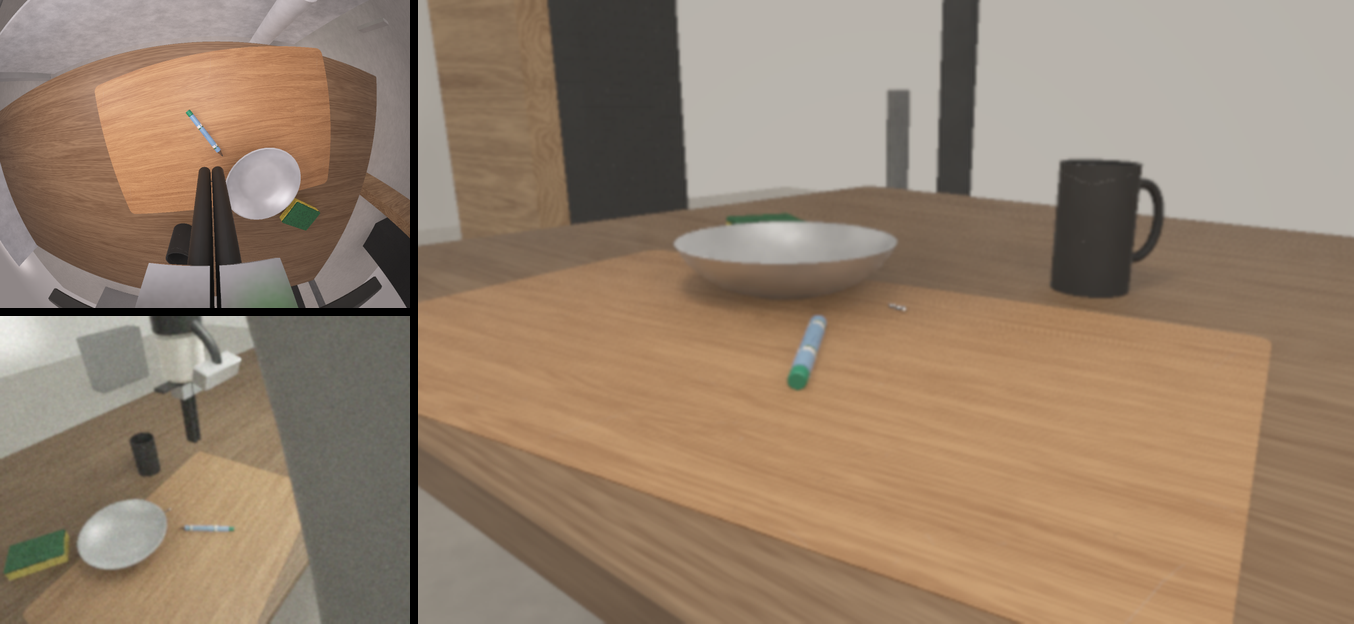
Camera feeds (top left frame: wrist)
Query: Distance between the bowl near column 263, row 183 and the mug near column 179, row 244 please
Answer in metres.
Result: 0.259m.
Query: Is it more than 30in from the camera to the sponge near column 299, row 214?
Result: No.
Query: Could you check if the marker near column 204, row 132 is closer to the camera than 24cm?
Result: No.
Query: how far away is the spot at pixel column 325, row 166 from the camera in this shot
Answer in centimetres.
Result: 37.7cm.
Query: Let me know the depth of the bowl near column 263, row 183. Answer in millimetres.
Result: 391mm.
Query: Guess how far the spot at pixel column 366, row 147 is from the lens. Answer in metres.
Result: 0.353m.
